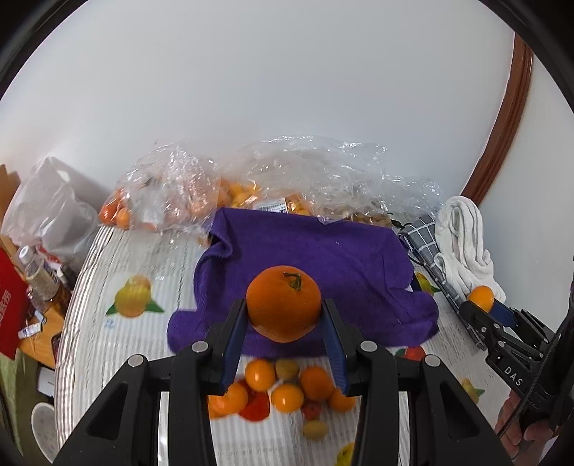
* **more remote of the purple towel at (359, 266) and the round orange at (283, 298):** purple towel
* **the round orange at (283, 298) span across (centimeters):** 3.8
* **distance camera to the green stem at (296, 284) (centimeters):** 11.0
